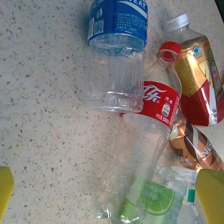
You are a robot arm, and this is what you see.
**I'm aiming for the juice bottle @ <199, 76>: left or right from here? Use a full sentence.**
Relative to my fingers, the juice bottle @ <199, 76> is on my right.

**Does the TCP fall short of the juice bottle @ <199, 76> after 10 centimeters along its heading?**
Yes

